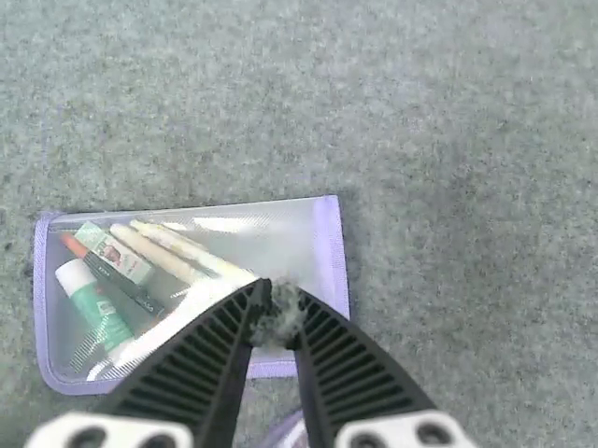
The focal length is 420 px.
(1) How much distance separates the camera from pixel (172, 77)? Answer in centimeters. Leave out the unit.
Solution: 35.4
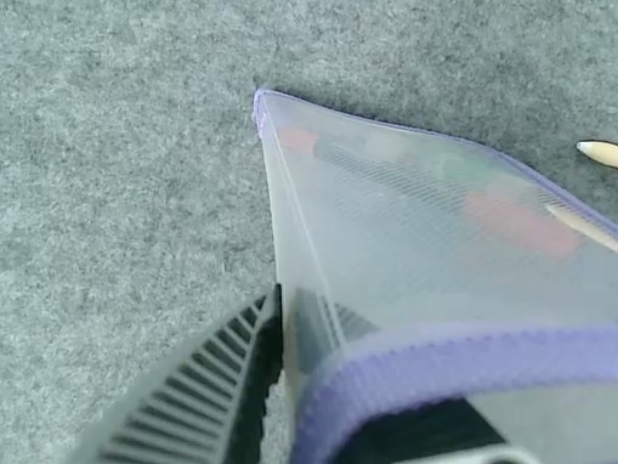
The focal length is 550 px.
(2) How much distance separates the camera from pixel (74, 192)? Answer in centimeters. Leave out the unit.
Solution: 27.1
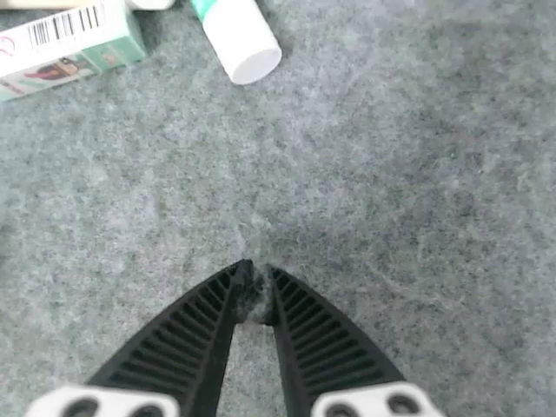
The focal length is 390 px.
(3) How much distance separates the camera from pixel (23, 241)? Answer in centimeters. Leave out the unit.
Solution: 14.4
